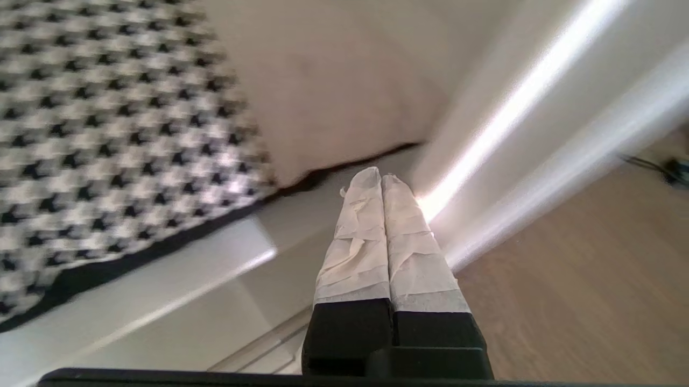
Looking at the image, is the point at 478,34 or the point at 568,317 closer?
the point at 478,34

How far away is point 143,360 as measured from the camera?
0.281 metres

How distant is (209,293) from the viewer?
12.21 inches

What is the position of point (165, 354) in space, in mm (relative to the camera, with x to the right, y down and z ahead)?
(-148, 128, 288)

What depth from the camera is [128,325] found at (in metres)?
0.283

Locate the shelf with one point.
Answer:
[161, 291]

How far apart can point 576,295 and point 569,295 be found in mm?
23

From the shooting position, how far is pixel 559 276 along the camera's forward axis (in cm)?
104.2

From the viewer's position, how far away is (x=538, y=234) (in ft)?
3.766

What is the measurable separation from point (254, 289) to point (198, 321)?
54mm

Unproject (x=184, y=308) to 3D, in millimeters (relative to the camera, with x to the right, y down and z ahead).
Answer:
(-137, 93, 299)

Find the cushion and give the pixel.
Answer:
(107,134)

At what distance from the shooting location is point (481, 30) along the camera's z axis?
0.454 meters

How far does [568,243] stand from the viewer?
113.3cm

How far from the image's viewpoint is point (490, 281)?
1000 millimetres

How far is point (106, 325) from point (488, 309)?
895mm

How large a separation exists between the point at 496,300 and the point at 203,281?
87.7 centimetres
